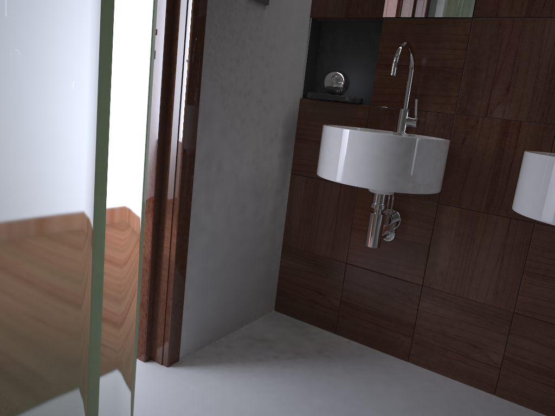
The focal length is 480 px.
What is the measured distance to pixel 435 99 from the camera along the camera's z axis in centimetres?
170

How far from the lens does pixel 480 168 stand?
164 cm

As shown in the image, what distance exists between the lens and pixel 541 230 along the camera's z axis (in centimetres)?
156

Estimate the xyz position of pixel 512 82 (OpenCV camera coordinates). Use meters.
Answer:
(0.76, -0.41, 1.56)

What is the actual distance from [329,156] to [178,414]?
35.4 inches

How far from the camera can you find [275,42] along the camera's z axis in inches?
69.7

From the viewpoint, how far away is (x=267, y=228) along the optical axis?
1998mm

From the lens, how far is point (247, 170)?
5.90 ft

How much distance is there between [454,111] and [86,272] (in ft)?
5.09

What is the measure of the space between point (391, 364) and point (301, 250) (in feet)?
1.91

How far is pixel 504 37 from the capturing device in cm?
156

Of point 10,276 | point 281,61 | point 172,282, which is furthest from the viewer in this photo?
point 281,61

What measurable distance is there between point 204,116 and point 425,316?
42.9 inches

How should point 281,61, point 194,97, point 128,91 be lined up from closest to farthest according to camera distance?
1. point 128,91
2. point 194,97
3. point 281,61

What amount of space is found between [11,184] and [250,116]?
1.46 meters

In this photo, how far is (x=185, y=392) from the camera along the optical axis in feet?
4.96

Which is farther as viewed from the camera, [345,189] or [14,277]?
[345,189]

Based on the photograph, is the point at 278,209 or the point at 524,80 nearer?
the point at 524,80

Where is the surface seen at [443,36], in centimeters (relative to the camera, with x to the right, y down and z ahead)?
(57, -59, 166)

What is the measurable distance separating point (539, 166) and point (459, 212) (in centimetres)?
47

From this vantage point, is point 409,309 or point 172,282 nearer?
point 172,282

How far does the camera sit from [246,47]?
1640 mm

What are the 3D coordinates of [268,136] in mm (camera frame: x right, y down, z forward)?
(-35, -276, 1863)
